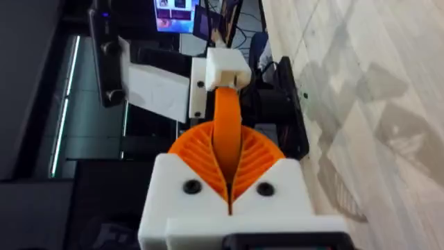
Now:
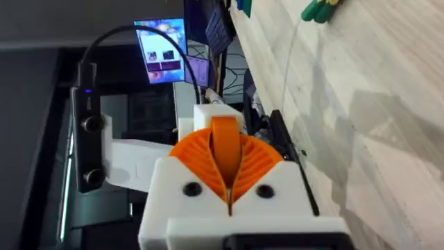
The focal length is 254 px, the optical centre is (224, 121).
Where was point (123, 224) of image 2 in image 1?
[117, 163]
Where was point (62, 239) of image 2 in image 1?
[55, 170]
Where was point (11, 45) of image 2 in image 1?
out of view
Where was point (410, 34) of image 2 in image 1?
out of view
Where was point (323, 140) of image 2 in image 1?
[327, 81]
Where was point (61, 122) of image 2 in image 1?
[61, 59]
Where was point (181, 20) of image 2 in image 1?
out of view
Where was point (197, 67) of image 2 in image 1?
[207, 21]
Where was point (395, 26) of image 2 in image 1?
out of view
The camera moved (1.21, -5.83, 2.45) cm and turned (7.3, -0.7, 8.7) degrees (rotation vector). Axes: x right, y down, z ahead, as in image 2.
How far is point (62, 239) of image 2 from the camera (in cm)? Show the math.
Match in image 1: (55, 170)
Lens distortion: small
Without the rotation = (55, 170) rotated by (-7.3, 0.7, -8.7) degrees = (65, 230)
Parallax in y = 230 − 239 = -9 px, too small to triangulate
Depth ≈ 209.4 cm
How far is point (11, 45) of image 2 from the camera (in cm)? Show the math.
Match in image 1: out of view, so can't triangulate
Depth ≈ 253.7 cm
